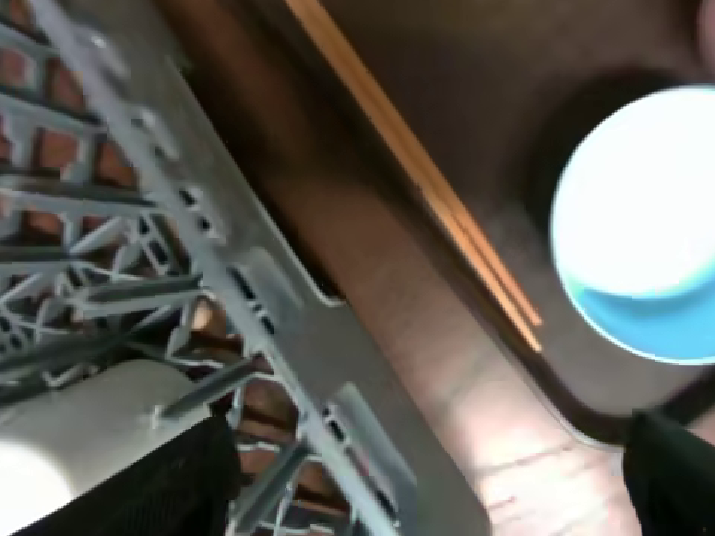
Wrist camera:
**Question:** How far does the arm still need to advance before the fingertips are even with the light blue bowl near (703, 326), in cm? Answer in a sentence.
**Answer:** Looking down the gripper's axis, the fingertips are behind the light blue bowl near (703, 326) by 12.6 centimetres.

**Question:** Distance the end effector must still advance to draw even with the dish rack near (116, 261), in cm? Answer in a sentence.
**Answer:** The forward offset of the dish rack near (116, 261) from the gripper's fingertips along the gripper's pointing direction is 16.0 centimetres.

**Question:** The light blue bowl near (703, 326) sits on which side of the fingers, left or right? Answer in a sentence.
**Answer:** The light blue bowl near (703, 326) lies to the gripper's right.

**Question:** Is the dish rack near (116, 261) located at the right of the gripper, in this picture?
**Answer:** No

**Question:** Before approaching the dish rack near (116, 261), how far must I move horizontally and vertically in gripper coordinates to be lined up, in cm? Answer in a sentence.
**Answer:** The sideways and vertical offset from the gripper's axis to the dish rack near (116, 261) is 16.1 centimetres to the left and 3.7 centimetres down.

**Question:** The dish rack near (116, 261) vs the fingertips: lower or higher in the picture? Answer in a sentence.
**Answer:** In the picture, the dish rack near (116, 261) appears higher than the fingertips.

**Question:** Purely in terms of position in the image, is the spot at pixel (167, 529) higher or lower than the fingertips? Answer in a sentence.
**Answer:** The spot at pixel (167, 529) is lower in the image.

